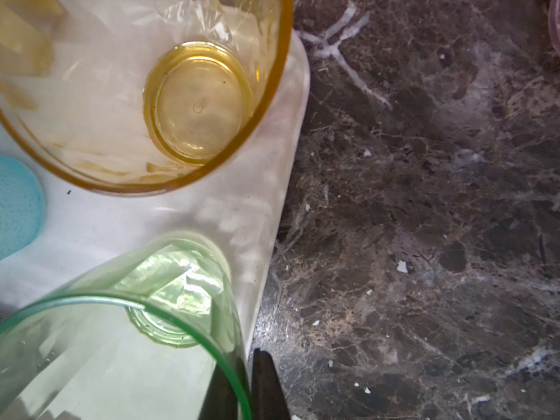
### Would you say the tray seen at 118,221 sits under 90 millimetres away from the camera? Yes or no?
No

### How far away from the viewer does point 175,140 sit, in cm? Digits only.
15.2

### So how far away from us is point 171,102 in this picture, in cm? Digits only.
15.0

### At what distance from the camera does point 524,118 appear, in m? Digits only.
0.173

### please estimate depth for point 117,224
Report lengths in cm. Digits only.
15.5

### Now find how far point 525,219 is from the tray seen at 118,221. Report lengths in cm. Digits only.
24.2

